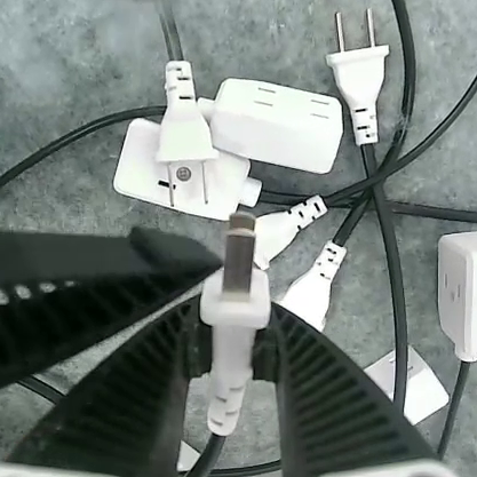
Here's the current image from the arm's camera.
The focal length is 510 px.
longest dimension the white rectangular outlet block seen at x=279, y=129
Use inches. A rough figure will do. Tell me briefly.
Estimated 2 in.

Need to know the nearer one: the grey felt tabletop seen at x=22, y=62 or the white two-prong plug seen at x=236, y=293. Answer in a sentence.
The white two-prong plug is closer to the camera.

